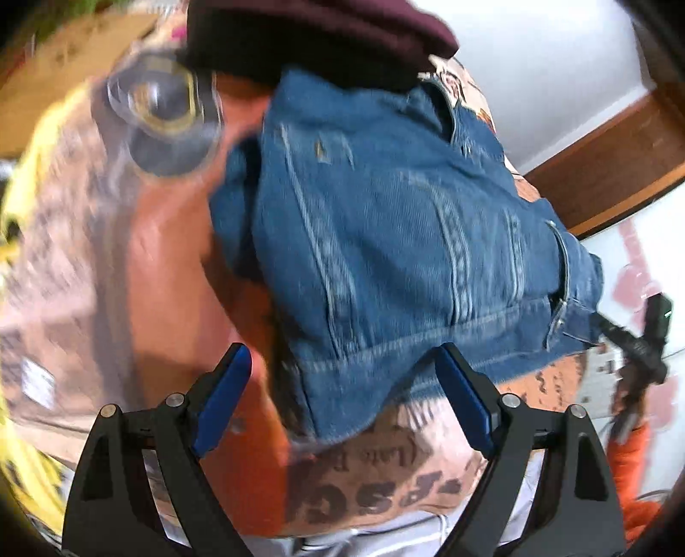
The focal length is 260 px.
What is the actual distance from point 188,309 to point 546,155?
266.1cm

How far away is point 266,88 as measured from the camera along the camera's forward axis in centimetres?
22.1

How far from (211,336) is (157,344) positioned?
0.04 meters

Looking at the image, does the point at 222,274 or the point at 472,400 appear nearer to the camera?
the point at 472,400

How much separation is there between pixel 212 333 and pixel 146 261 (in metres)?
0.07

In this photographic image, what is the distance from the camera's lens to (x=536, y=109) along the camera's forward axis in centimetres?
127.8

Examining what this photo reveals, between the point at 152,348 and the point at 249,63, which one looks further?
the point at 249,63

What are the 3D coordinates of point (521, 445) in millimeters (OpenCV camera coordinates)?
(48, 45, 47)

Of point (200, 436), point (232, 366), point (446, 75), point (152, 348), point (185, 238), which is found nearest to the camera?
point (200, 436)

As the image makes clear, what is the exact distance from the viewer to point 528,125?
1.44 metres

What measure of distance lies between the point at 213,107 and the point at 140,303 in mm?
177

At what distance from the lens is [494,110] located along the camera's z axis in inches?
54.99

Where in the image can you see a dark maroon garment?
(317,29)

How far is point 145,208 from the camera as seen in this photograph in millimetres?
148

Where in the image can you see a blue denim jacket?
[397,214]

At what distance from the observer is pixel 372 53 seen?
20.3cm

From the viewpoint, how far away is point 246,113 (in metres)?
0.20

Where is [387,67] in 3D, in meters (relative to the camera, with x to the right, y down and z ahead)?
(0.050, -0.240, 0.228)

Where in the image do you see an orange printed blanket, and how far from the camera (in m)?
(171, 265), 0.155 m

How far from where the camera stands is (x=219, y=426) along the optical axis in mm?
72
